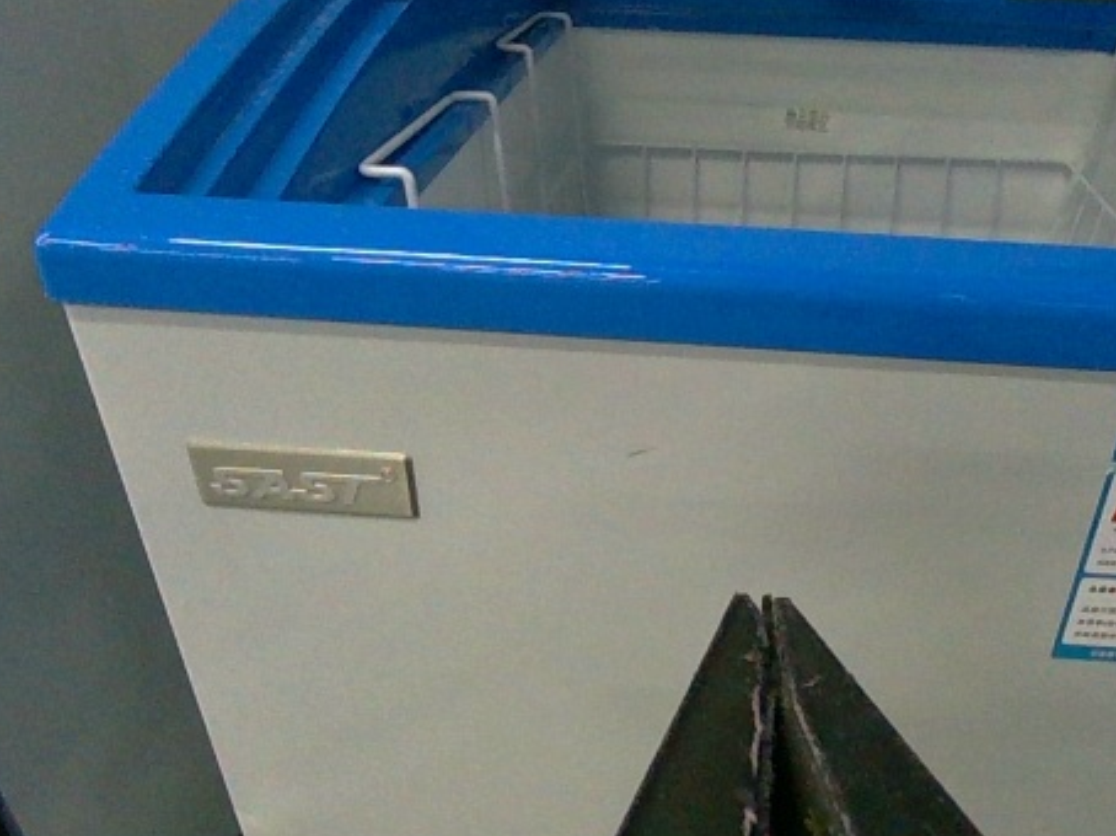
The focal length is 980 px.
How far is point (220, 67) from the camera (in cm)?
32.1
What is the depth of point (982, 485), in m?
0.277
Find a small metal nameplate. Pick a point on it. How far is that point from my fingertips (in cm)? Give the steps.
Where the fingertips would meet: pixel (753, 632), depth ≈ 10.2 cm
Small metal nameplate: pixel (303, 480), depth ≈ 29.4 cm
Forward = object depth - fingertip depth = 29.4 - 10.2 = 19.2 cm
Right of the fingertips ≈ -11.8 cm
Down from the fingertips ≈ -0.5 cm
Total distance = sqrt(forward^2 + right^2 + down^2) = sqrt(19.2^2 + (-11.8)^2 + (-0.5)^2) = 22.5 cm
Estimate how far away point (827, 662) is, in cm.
8.8
